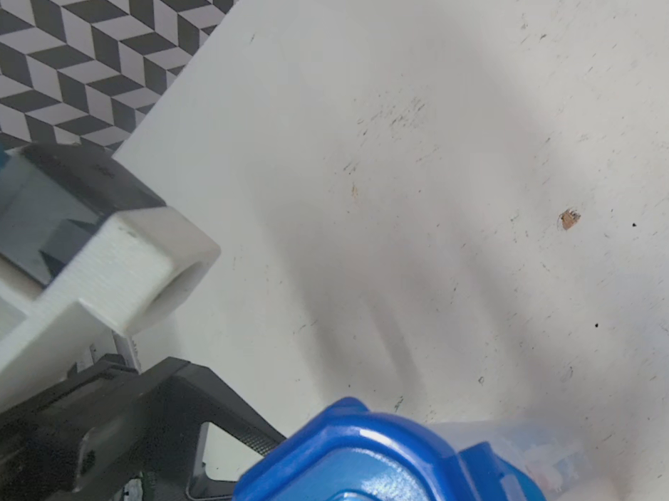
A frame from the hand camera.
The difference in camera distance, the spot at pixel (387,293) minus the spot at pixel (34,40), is -21.9 cm.
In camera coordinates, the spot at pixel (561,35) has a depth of 25.5 cm.
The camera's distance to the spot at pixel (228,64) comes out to 46.1 cm.
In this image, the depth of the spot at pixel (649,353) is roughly 18.4 cm.
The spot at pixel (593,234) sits 21.5 cm from the camera.
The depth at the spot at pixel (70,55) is 52.4 cm.
